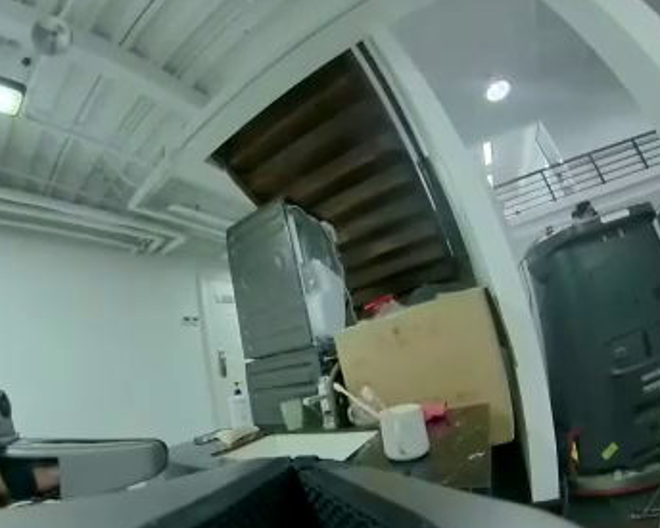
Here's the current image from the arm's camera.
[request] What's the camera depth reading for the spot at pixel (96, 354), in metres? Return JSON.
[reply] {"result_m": 1.91}
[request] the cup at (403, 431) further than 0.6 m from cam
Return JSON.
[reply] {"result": false}
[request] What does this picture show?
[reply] It shows a tilted, wide-angle view of an indoor space with a cluttered counter holding a mug and a tall dark machine, beneath brown stair-like panels, with a large dark bin and an upper-level railing on the right.
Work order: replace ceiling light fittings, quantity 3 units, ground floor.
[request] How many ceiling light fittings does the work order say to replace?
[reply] 3 units
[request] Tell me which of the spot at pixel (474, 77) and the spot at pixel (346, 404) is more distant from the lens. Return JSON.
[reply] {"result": "spot at pixel (474, 77)"}
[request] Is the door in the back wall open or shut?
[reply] The door appears to be shut.
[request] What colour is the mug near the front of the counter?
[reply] The mug is white.
